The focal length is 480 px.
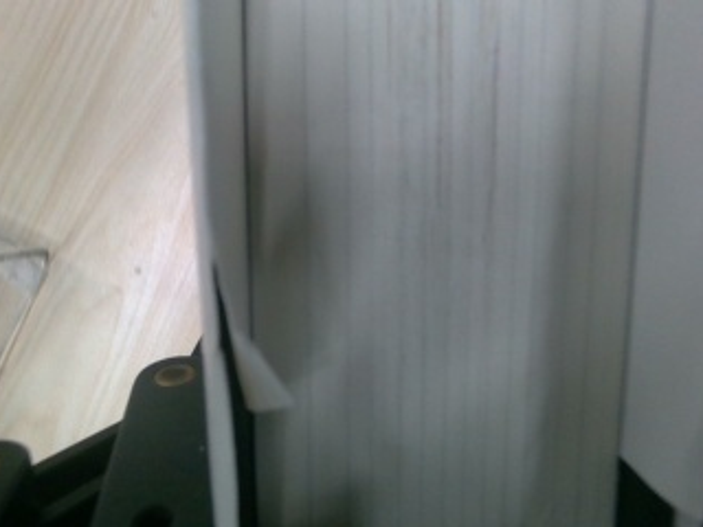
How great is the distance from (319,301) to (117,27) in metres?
0.235

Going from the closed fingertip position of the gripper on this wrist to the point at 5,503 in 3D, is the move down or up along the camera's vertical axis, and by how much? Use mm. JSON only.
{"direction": "down", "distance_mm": 19}

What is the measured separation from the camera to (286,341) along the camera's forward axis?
0.062 m

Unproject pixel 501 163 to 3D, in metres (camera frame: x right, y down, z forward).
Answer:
(0.019, -0.013, 0.061)

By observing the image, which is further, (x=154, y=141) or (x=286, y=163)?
(x=154, y=141)

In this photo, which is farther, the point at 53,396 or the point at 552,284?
the point at 53,396

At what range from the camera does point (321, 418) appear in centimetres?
6.3

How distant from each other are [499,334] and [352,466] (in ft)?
0.087

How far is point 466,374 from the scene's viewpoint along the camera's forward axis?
63 millimetres

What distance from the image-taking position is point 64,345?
9.66 inches

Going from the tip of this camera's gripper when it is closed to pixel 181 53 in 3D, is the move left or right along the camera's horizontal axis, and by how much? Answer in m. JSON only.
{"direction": "left", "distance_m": 0.089}

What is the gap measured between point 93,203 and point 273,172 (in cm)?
21.7

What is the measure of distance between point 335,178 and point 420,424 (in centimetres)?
3.4

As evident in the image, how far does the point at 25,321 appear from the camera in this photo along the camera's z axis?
24.2 cm

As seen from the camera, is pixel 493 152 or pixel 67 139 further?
pixel 67 139

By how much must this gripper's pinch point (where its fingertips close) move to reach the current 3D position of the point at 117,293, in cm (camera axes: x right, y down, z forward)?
(-12.7, 0.8, 13.1)

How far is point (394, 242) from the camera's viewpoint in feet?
0.201

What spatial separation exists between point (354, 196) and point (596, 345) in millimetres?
37

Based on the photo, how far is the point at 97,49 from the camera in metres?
0.229

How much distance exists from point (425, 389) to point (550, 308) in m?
0.019

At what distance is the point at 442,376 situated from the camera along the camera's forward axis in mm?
63

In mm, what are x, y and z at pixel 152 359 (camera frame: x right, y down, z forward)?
(-107, 51, 251)

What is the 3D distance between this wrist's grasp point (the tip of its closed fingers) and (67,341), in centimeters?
20.6

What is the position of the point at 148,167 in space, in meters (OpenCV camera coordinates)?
(-0.104, -0.049, 0.238)

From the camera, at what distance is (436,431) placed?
6.4cm
